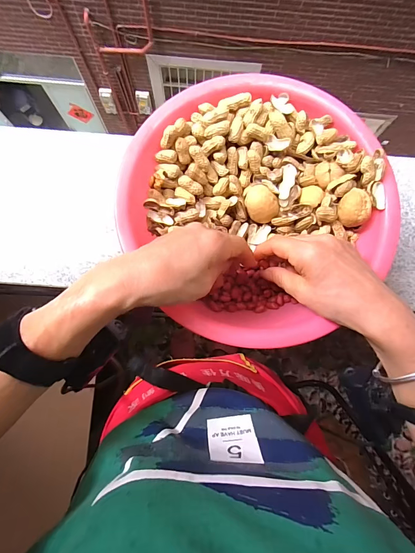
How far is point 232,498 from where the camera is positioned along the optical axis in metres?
0.195

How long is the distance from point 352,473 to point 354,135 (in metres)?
0.982

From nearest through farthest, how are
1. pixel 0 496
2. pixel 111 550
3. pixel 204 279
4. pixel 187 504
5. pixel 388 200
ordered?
pixel 111 550 < pixel 187 504 < pixel 204 279 < pixel 388 200 < pixel 0 496

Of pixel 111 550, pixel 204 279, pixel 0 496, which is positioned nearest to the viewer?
pixel 111 550

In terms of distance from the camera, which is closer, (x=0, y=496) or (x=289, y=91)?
(x=289, y=91)

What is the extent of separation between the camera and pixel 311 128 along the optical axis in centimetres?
31.3

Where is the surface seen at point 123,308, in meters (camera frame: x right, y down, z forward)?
(-0.059, 0.023, 0.218)

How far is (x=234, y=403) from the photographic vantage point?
0.318m

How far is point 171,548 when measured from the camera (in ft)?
0.533

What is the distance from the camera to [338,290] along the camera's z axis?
0.252 meters

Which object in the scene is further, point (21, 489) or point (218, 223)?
point (21, 489)

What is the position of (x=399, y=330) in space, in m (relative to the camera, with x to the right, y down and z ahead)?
(0.148, 0.042, 0.239)

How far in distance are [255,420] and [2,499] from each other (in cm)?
69.0

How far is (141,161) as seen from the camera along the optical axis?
1.004 feet

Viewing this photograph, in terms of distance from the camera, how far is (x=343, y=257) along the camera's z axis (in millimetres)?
255

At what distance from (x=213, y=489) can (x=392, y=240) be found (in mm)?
264

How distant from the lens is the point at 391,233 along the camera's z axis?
30.0cm

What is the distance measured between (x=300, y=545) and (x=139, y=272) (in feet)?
0.617

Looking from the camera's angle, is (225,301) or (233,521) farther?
(225,301)

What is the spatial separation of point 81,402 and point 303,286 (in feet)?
2.519

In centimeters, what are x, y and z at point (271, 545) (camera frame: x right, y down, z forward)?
(3.5, 14.7, 17.0)

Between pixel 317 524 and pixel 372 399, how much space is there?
138 mm

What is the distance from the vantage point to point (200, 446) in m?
0.262
